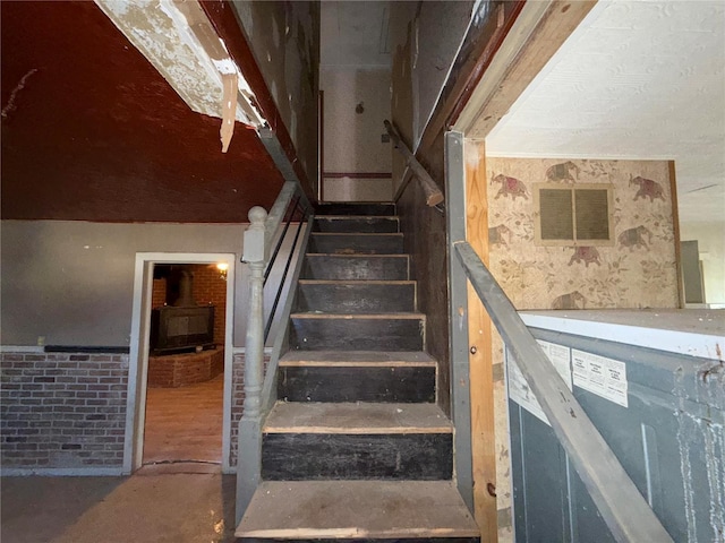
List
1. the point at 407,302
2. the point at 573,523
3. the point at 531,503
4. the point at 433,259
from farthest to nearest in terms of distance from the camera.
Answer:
the point at 407,302, the point at 433,259, the point at 531,503, the point at 573,523

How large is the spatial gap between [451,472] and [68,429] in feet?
12.1

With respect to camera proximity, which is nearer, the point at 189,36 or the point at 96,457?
the point at 189,36

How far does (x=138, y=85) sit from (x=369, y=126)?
393cm

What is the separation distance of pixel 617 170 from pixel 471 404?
4.69 ft

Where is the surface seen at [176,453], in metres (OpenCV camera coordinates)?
(-2.00, 1.95, 3.46)

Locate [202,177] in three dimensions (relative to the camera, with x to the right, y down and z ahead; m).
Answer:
(-1.00, -0.59, 2.02)

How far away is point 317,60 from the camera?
3.18 m

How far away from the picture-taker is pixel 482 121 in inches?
50.1

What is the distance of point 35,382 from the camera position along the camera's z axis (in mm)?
3105

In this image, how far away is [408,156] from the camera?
2.10m

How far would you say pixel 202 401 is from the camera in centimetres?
530

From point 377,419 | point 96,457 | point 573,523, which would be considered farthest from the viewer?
point 96,457

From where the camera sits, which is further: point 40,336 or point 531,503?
point 40,336

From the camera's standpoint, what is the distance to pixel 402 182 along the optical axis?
2740 mm

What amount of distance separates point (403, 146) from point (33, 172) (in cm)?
229

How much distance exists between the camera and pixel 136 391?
3111 mm

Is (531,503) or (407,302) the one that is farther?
(407,302)

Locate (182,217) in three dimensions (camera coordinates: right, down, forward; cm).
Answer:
(-170, -51, 306)

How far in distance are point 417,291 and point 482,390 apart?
912 millimetres

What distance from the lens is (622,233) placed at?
64.9 inches

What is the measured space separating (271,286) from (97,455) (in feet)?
7.39

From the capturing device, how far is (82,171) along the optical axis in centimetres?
188
